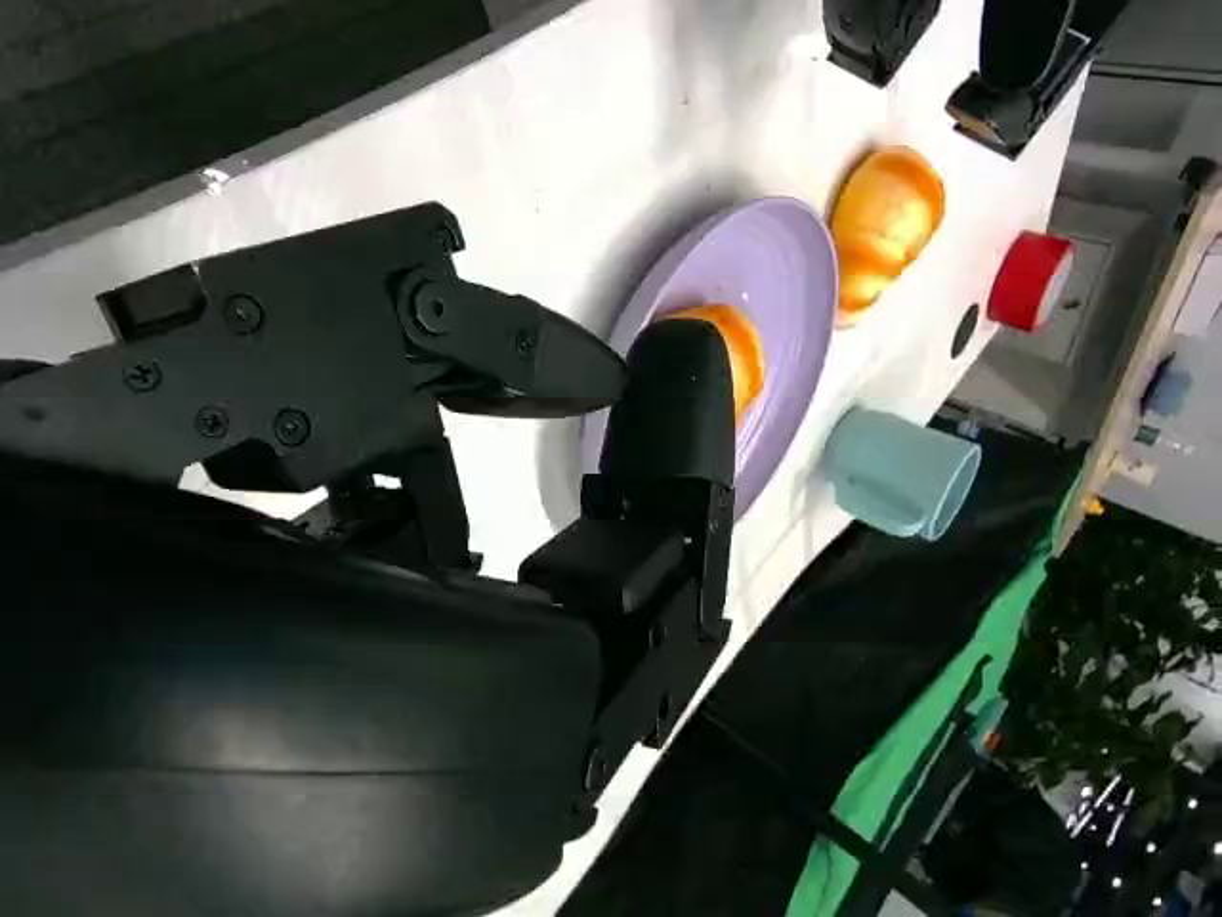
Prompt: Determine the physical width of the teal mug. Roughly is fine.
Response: 113 mm

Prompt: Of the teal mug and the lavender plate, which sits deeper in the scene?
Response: The teal mug

